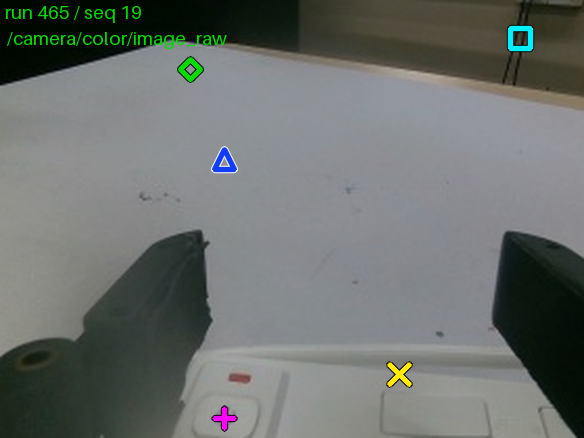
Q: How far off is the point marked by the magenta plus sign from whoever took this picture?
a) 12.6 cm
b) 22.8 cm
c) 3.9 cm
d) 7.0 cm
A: a
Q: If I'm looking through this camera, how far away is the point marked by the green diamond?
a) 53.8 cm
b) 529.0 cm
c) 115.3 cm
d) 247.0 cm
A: a
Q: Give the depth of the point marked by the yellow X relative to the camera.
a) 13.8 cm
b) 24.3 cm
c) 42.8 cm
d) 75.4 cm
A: a
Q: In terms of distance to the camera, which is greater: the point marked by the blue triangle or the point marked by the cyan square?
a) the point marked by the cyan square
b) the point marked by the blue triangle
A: a
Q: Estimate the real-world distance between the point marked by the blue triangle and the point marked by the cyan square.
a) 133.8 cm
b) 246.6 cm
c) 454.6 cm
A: a
